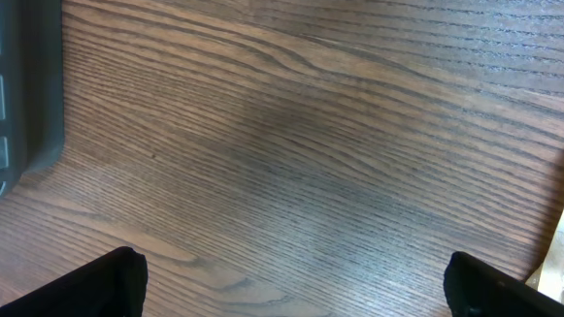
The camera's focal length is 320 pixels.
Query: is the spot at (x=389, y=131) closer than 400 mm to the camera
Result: yes
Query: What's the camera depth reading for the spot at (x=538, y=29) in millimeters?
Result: 133 mm
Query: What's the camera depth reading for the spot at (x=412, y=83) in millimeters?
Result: 155 mm
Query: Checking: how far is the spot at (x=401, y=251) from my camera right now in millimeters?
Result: 182 mm
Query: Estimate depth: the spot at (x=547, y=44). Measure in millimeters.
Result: 133 mm
